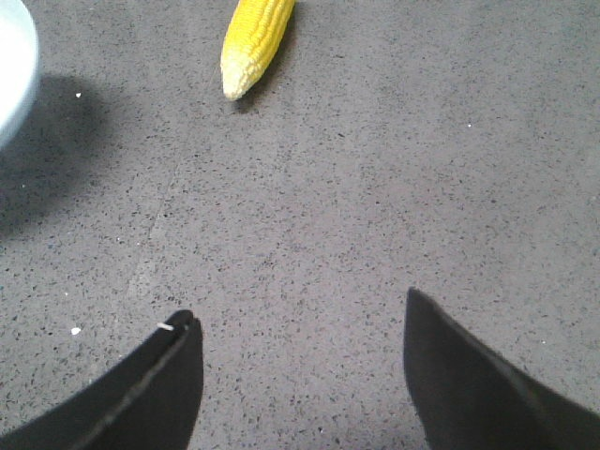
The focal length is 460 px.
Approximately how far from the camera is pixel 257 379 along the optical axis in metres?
0.25

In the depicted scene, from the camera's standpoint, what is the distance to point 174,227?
0.32 metres

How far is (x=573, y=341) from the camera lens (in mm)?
268

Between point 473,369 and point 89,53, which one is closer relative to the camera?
point 473,369

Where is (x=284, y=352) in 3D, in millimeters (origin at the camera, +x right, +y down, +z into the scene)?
(-7, 79, 263)

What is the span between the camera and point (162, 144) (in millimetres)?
365

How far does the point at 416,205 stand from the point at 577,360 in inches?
5.20

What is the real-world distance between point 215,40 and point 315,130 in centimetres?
16.0

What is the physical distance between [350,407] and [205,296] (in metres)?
0.11

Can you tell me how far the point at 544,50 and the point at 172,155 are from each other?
1.189 ft

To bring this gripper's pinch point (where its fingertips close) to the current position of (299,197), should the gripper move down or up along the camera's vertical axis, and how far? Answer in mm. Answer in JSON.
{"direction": "up", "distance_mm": 44}

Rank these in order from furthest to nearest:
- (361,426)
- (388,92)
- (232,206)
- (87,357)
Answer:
1. (388,92)
2. (232,206)
3. (87,357)
4. (361,426)

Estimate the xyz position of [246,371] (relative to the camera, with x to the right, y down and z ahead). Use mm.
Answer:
(-28, 87, 256)

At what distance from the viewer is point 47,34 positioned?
0.46 meters

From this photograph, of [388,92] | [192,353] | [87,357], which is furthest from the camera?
[388,92]

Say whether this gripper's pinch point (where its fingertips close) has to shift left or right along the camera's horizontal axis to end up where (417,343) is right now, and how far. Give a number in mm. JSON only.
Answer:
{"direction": "right", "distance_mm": 25}

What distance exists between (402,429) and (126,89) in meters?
0.34

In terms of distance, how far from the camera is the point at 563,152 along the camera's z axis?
36.2 centimetres

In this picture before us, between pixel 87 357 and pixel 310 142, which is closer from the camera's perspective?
pixel 87 357

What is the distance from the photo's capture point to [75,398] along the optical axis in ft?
0.25

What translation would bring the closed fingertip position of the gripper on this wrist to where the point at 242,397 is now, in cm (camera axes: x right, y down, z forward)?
(-3.2, 6.6, 13.2)

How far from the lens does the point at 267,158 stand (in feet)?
1.17

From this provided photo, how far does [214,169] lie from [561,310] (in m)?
0.25

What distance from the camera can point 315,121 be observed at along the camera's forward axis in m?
0.38

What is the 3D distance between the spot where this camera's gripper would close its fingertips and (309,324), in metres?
0.16

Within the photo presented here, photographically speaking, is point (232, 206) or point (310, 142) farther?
point (310, 142)

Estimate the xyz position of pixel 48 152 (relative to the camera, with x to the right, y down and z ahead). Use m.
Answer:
(-0.191, -0.047, 0.358)
